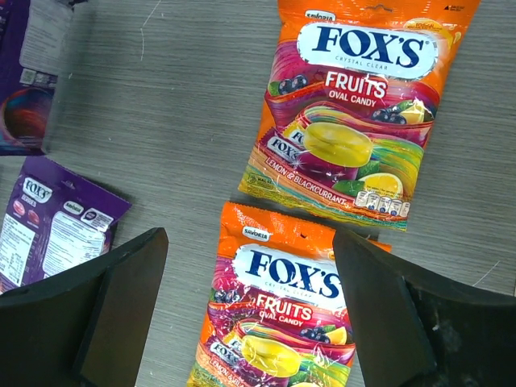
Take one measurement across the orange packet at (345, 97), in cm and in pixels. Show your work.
True span ≈ 12.6 cm
Edges: (269, 81), (435, 116)
Apparent span = √((435 - 269)² + (116 - 81)²) = 170 px
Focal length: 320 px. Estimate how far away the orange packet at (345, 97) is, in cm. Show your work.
Distance = focal length · true span / apparent span = 320 · 12.6 / 170 = 23.7 cm
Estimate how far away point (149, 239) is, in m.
0.13
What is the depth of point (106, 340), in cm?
9.0
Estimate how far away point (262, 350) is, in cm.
26.2
